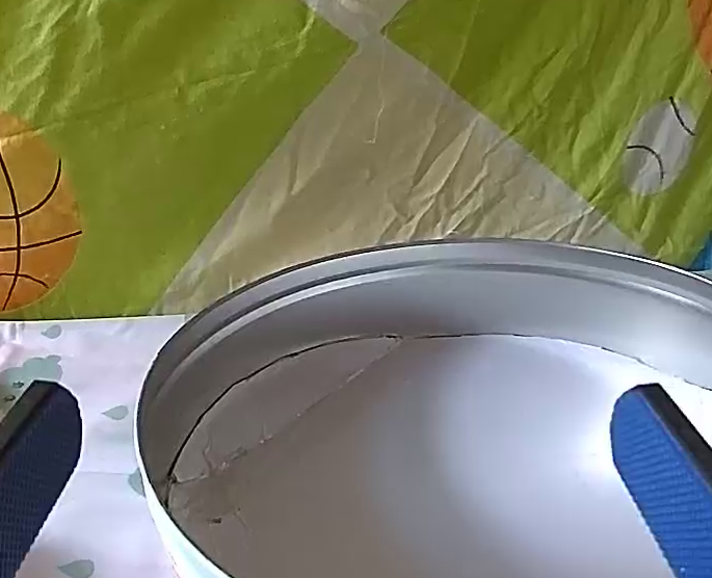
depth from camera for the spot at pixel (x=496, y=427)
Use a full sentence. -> The z-distance from the camera to the spot at pixel (x=496, y=427) is 29.7 centimetres.
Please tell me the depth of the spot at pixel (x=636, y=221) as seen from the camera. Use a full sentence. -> The distance between the lens and the spot at pixel (x=636, y=221) is 43.5 centimetres.
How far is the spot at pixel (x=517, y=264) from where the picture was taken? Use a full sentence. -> From the viewpoint of this photo, the spot at pixel (x=517, y=264) is 35.2 centimetres away.
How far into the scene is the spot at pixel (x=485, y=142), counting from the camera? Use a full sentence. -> The depth at the spot at pixel (x=485, y=142) is 40.3 centimetres.
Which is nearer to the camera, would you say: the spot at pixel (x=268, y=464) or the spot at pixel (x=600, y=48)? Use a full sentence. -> Of the spot at pixel (x=268, y=464) and the spot at pixel (x=600, y=48), nearest the camera position is the spot at pixel (x=268, y=464).
